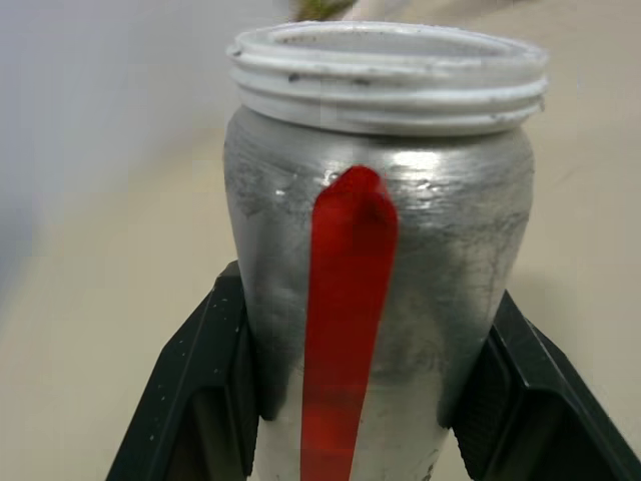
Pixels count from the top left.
distance camera the spot at pixel <310, 424> Roughly 6.7 centimetres.
How far does the spot at pixel <415, 275> lie from the point of view of this shot? Roughly 5.5 centimetres.
The spot at pixel <416, 145>: less than 7 centimetres from camera? Yes.
Need the closer of the spot at pixel <440, 159> and the spot at pixel <466, 47> to the camera. The spot at pixel <440, 159>.
What's the range from the camera to the spot at pixel <507, 445>? Roughly 6.2 centimetres.
Can you tell how far the spot at pixel <462, 399> is from the camera? Roughly 7.1 centimetres.
